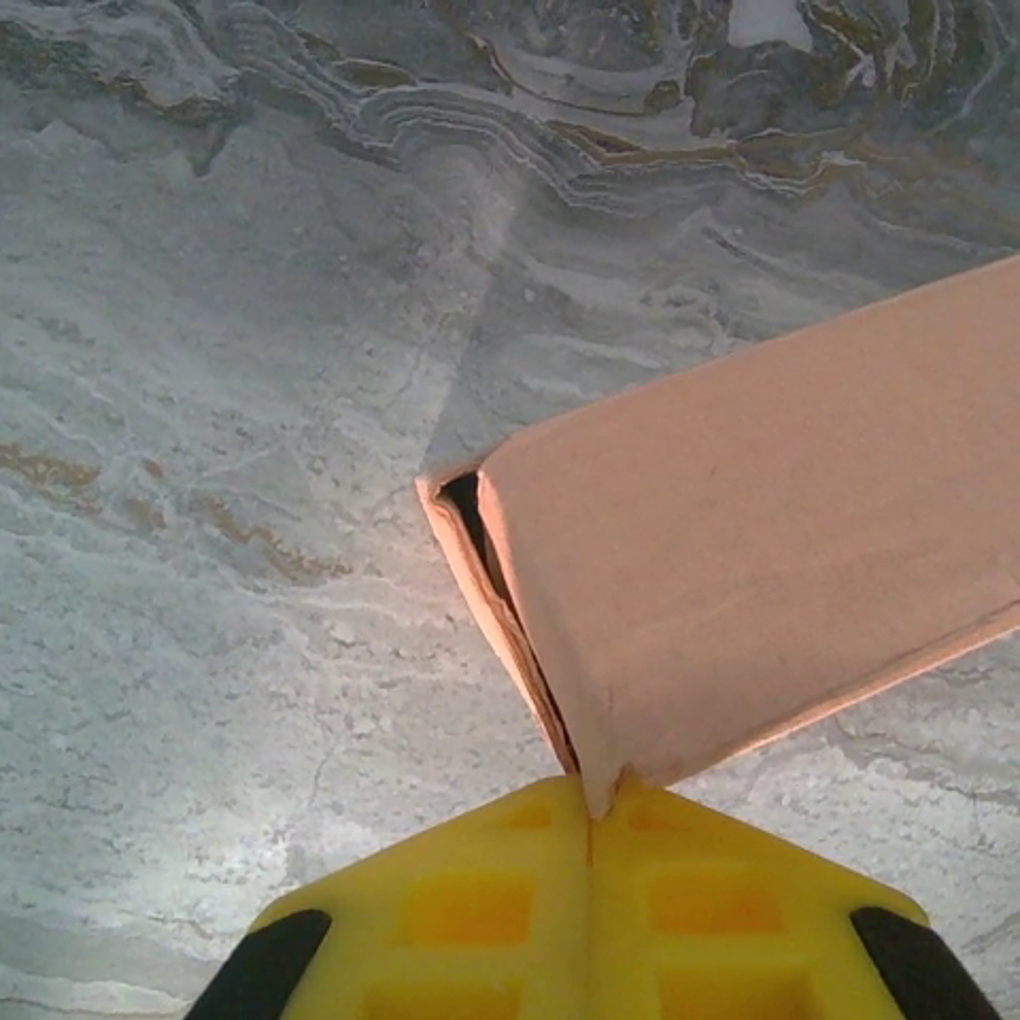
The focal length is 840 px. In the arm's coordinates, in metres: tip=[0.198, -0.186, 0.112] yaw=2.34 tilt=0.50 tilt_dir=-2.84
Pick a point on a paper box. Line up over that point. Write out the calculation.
Paper box: pixel (744, 542)
Going straight down, the gripper lands at: (482, 664)
Gap right in the picture ≈ 0.019 m
Gap up in the picture ≈ 0.031 m
Picture right, in the arm's axes = (cos(yaw), sin(yaw)) = (cos(2.34), sin(2.34)) = (-0.696, 0.718)
Picture up, in the arm's axes = (-sin(yaw), cos(yaw)) = (-0.718, -0.696)
Move = gap right * picture right + gap up * picture up = 0.019 * (-0.696, 0.718) + 0.031 * (-0.718, -0.696) = (-0.035, -0.008) m
Target = tip + move = (0.198, -0.186) + (-0.035, -0.008) = (0.163, -0.194) m
Length of the move = sqrt((-0.035)^2 + (-0.008)^2) = 0.036 m
Lined up before moving (within 0.02 m)? 0.036 >= 0.02, so no
